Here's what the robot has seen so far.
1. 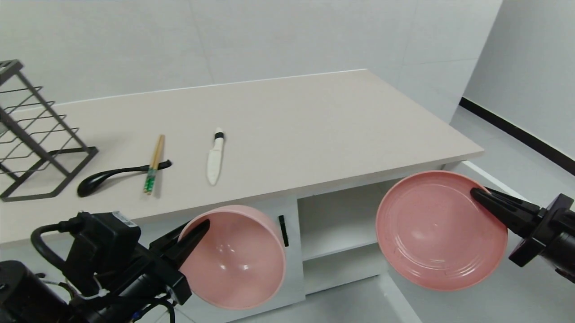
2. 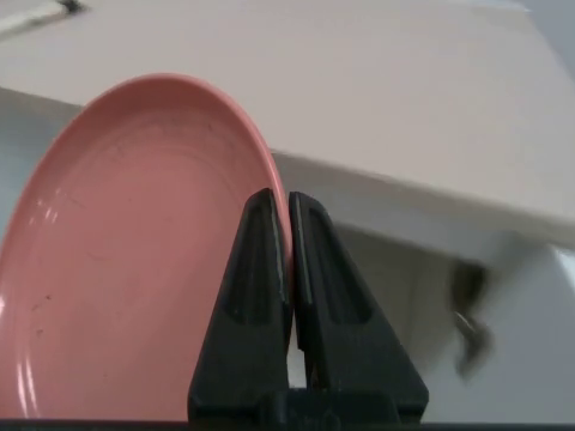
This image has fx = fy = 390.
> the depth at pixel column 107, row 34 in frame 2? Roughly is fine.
474 mm
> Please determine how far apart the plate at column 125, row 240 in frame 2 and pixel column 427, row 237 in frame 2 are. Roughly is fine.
228 mm
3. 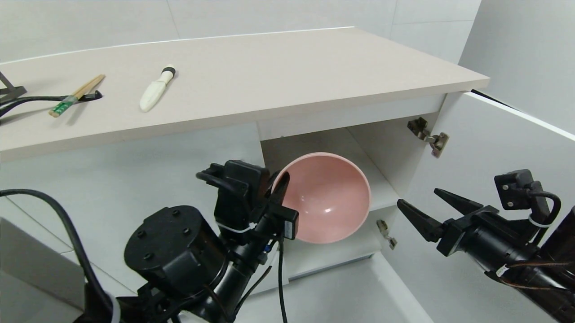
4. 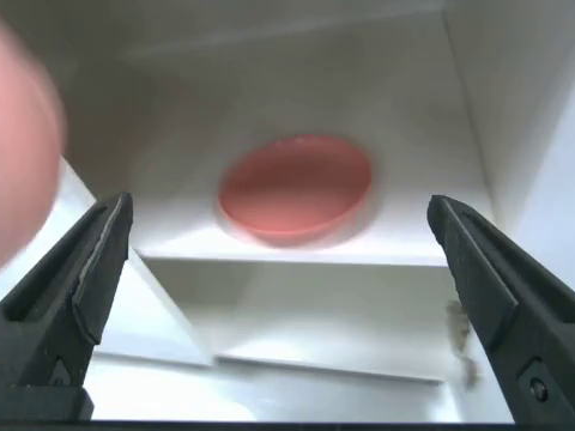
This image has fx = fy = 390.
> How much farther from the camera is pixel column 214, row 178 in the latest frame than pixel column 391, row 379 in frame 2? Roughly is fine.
430 mm
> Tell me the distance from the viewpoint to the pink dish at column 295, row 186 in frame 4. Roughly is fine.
444 mm
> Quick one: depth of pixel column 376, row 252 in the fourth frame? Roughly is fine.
379 mm
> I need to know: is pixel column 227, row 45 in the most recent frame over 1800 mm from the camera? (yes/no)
No
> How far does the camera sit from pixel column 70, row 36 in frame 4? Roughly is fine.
731 mm
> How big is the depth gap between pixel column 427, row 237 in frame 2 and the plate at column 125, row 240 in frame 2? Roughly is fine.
132 mm
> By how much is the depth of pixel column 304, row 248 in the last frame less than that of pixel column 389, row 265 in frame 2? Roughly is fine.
324 mm
